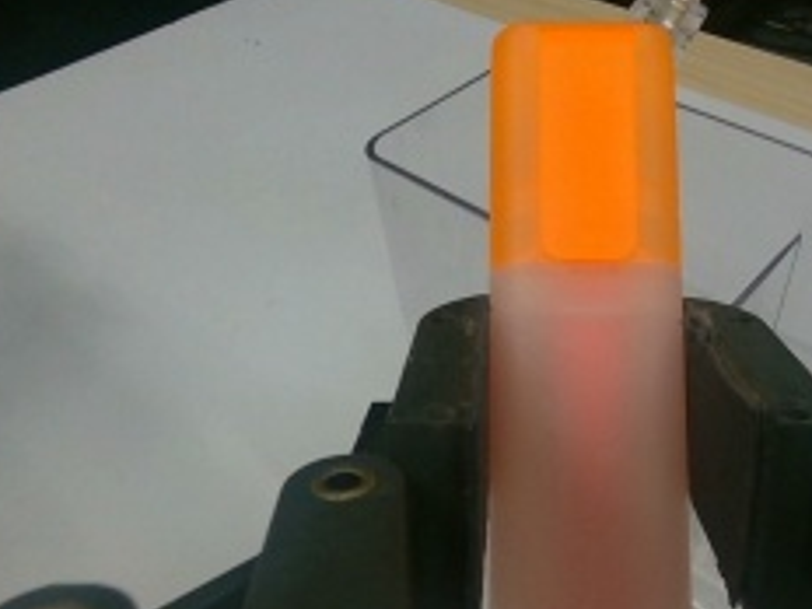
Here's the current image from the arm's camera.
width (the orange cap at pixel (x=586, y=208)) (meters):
0.023
